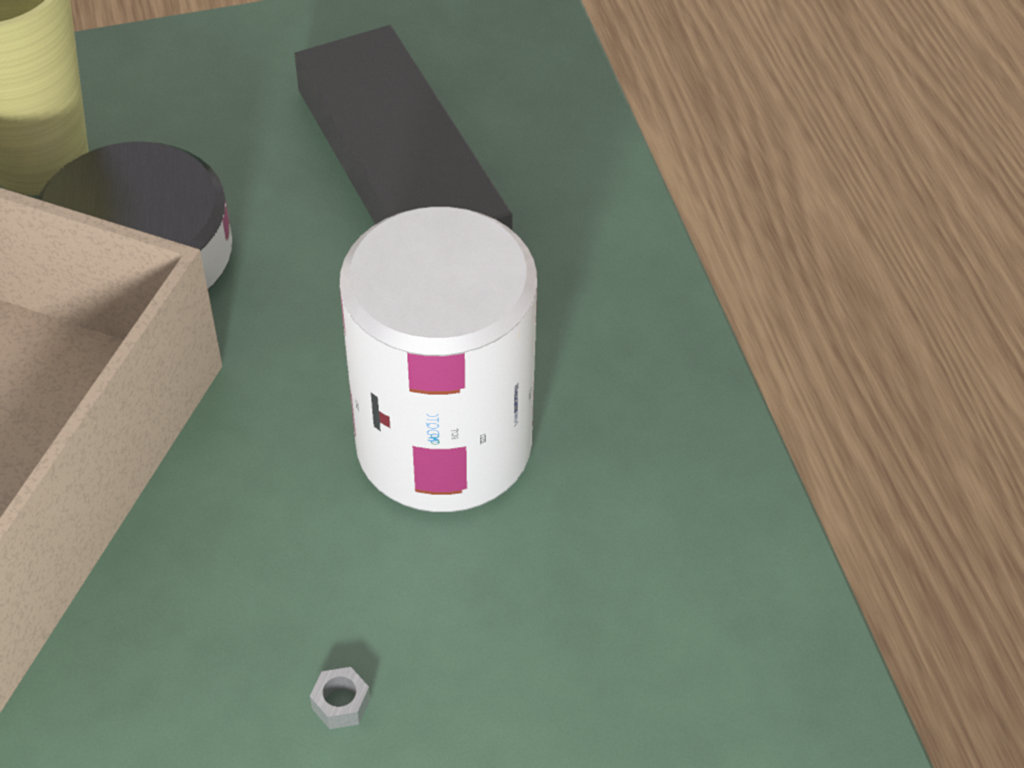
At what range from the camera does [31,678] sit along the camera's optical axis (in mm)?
661

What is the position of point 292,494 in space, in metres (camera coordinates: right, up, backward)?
(-0.091, -0.046, -0.715)

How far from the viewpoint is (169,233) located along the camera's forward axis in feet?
2.487

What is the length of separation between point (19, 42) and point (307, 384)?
191 millimetres

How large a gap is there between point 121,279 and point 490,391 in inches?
7.05

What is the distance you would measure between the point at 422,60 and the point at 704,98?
113.3 cm

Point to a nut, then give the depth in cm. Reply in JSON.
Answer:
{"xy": [333, 684], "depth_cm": 65.5}

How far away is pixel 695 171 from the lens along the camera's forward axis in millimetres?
1899

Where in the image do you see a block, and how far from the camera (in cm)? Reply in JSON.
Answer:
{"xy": [392, 129], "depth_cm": 81.2}

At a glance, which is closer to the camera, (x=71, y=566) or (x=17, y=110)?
(x=71, y=566)

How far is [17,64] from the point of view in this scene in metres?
0.750

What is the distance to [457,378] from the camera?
0.638 m

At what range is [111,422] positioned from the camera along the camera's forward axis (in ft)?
2.193

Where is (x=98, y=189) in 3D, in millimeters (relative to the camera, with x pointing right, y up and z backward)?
(-185, 87, -774)

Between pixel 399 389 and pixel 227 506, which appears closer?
pixel 399 389

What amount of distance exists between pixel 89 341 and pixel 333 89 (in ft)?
0.565

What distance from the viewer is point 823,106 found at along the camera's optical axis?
1966 millimetres

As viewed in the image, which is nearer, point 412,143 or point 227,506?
point 227,506

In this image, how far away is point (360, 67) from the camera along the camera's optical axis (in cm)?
83.9
